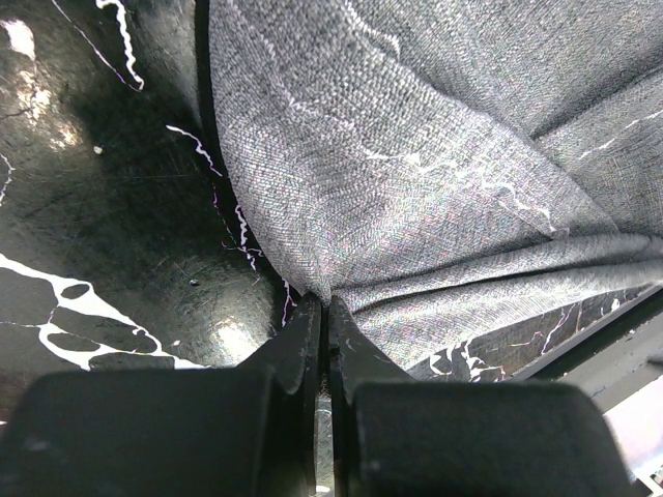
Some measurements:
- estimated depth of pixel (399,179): 0.138 m.
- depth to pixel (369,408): 0.032 m.
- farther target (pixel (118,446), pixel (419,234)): Pixel (419,234).
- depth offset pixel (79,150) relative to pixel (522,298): -0.088 m.
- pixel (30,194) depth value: 0.099 m.
